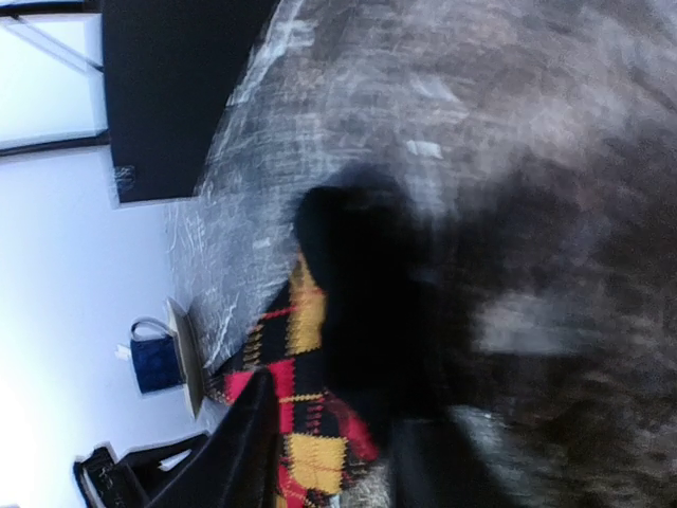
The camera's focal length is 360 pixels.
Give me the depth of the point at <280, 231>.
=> ~15.4 centimetres
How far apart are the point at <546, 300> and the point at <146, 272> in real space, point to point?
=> ~79.5 centimetres
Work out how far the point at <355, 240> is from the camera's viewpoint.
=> ~9.4 centimetres
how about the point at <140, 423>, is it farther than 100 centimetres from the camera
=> no
